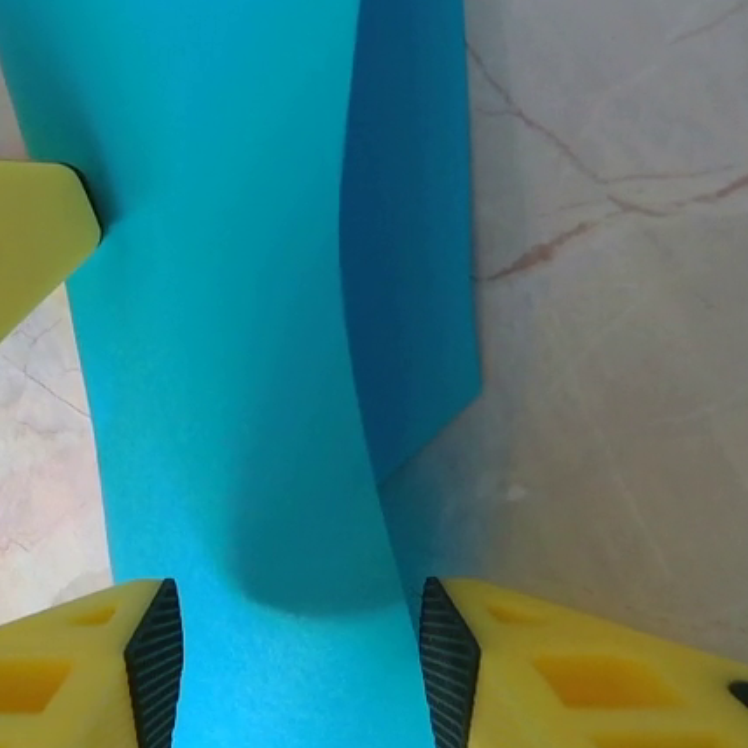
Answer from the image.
<question>The blue paper at 408,163, relative to the gripper: left side or right side? Tell me briefly.</question>
<answer>Right, no doubt.</answer>
<question>If I'm looking through this camera, how far away is the blue paper at 408,163? Tell me briefly.</question>
<answer>Roughly 3.2 in from the viewpoint.</answer>
<question>For the gripper to line up with the blue paper at 408,163, what vertical move in the tool frame is needed? Tell me briefly.</question>
<answer>Looks like 2.2 in up.</answer>
